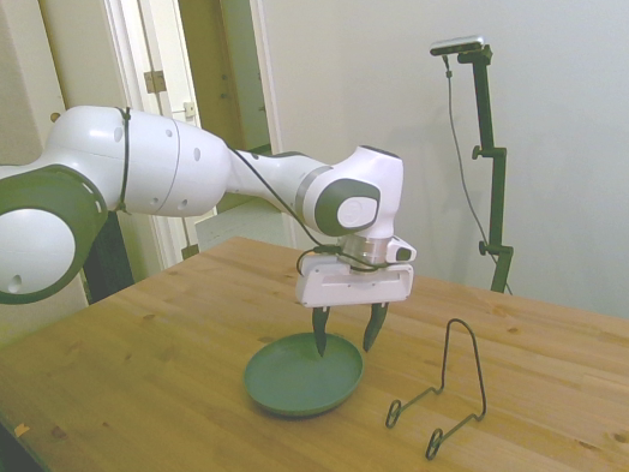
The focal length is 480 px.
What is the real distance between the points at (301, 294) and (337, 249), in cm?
8.9
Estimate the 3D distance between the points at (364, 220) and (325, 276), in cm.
12.5
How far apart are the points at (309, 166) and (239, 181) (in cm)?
10.3
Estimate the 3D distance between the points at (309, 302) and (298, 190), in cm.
18.3
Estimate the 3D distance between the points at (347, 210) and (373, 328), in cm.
26.5
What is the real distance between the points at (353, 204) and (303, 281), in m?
0.162
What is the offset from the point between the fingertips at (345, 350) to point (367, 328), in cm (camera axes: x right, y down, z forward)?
4.0, -3.3, 1.1
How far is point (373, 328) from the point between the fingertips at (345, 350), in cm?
6.1
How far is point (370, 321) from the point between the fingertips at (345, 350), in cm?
6.4
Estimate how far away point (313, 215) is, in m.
0.639
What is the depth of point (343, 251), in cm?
73.0
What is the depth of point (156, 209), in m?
0.506
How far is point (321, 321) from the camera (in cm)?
75.5
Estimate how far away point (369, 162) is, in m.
0.680
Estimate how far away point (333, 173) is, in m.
0.655
